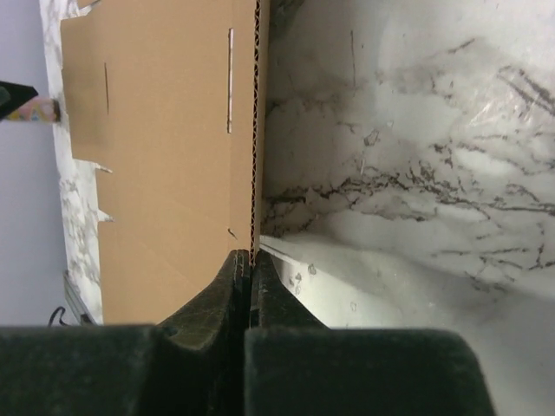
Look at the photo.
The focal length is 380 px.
### what is distance of the paper box at <167, 130> to the camera
0.304m

### what depth is the spot at pixel <82, 47> at
0.479m

### Say the depth of the spot at pixel <447, 35>.
0.124m

### Could you estimate how far the spot at pixel <455, 385> is from the camera?
0.030m

### The spot at pixel <24, 165> vs the spot at pixel <129, 216>, which is nearer the lens?
the spot at pixel <129, 216>

